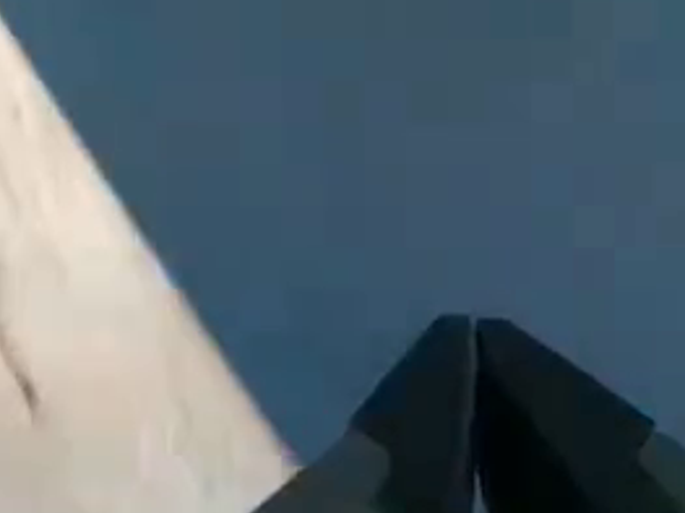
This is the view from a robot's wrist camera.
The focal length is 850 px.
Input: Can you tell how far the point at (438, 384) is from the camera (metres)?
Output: 0.082 m.
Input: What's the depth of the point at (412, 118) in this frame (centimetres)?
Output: 14.0 cm.
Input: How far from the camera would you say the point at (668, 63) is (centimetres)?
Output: 14.7 cm.
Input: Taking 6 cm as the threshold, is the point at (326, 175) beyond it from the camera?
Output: Yes.
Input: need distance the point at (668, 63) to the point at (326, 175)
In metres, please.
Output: 0.065 m.
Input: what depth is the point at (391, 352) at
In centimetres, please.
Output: 13.7 cm.
